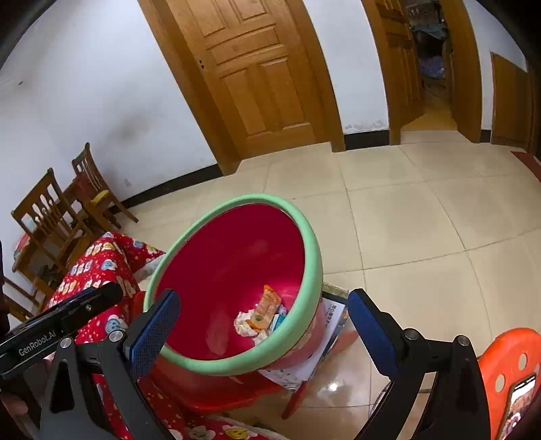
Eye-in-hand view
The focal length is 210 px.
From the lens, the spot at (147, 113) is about 128.6 cm away.
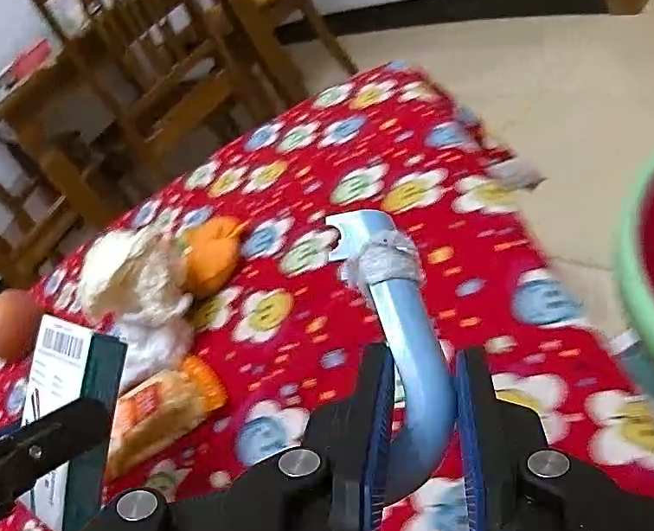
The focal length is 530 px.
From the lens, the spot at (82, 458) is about 19.0 cm away.
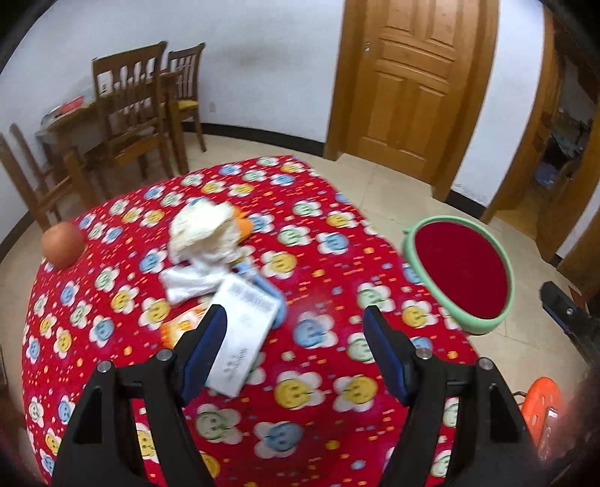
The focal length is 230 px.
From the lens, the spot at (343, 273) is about 24.8 cm away.
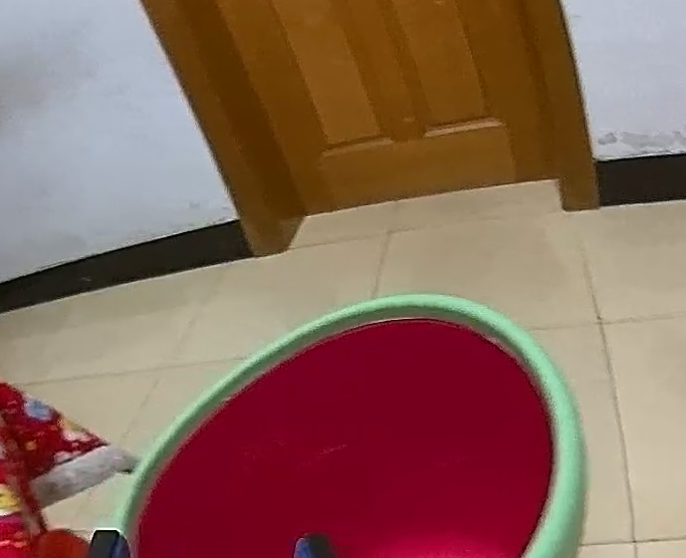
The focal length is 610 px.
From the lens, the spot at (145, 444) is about 120.6 cm away.
